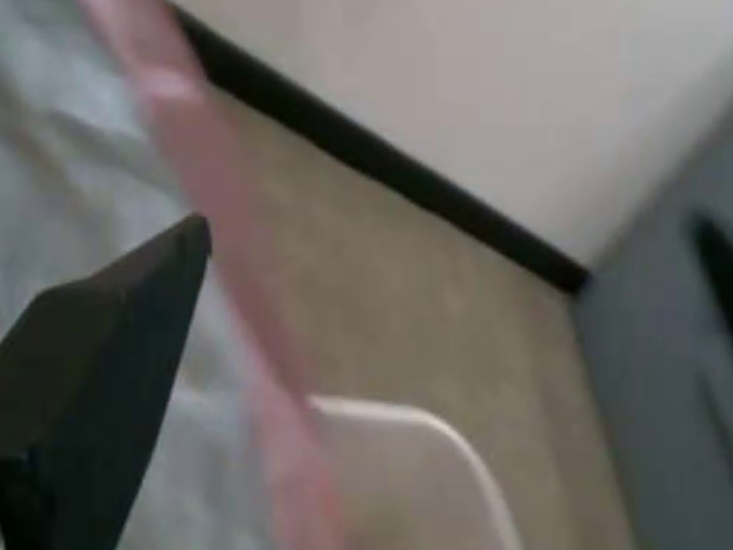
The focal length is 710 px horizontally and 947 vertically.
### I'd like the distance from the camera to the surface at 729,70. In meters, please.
0.980 m

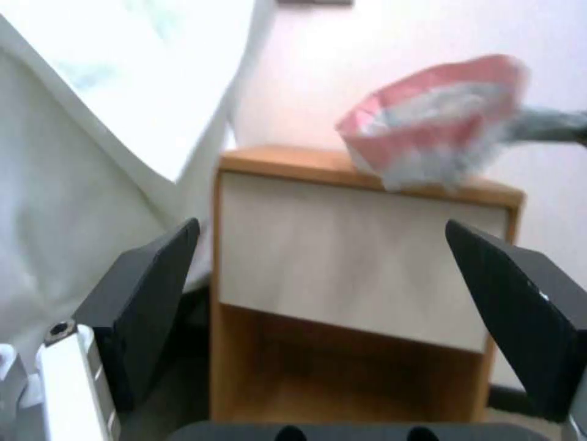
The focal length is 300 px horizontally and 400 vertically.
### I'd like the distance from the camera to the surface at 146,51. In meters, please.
0.160 m

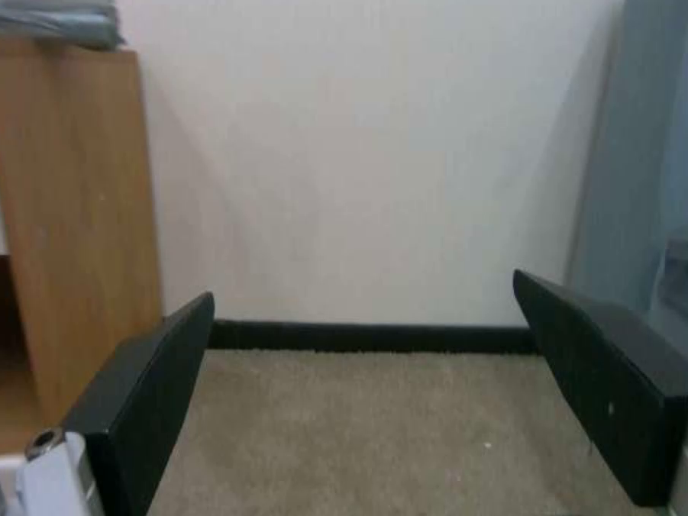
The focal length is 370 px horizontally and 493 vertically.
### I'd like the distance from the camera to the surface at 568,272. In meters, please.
0.801 m

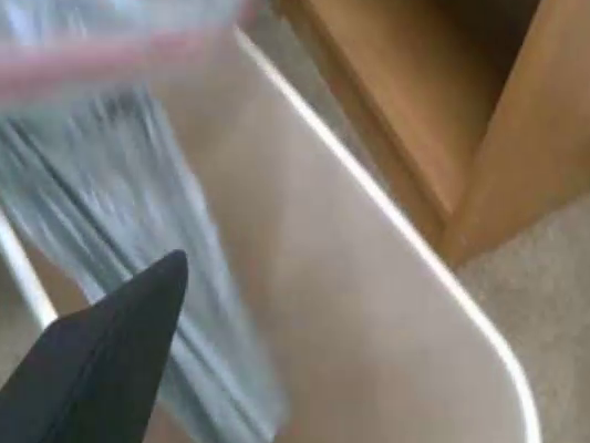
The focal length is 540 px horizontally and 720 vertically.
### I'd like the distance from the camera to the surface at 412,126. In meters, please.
0.619 m

